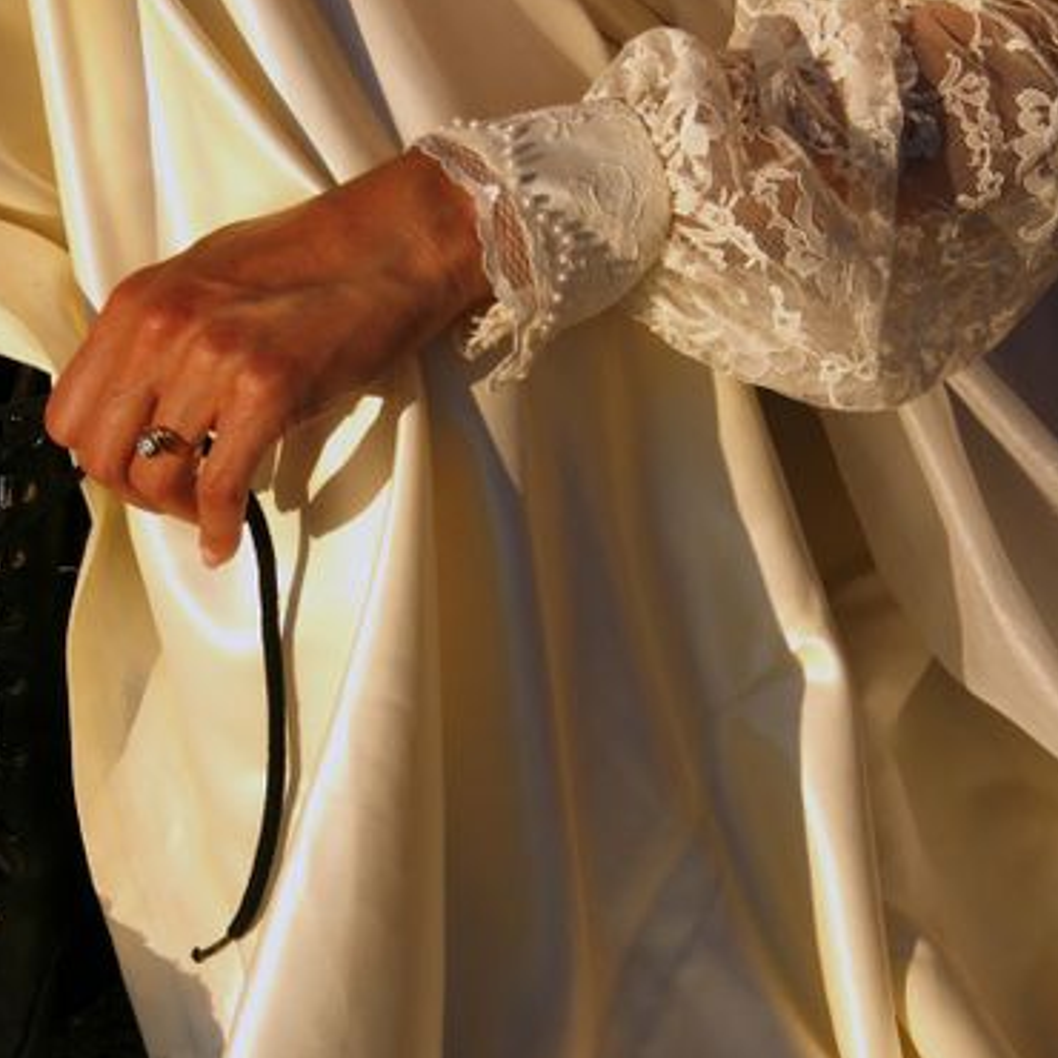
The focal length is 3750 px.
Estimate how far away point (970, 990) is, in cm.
134.6
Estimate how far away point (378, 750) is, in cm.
124.0
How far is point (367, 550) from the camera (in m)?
1.274
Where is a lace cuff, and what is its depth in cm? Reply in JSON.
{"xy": [556, 218], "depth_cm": 121.3}
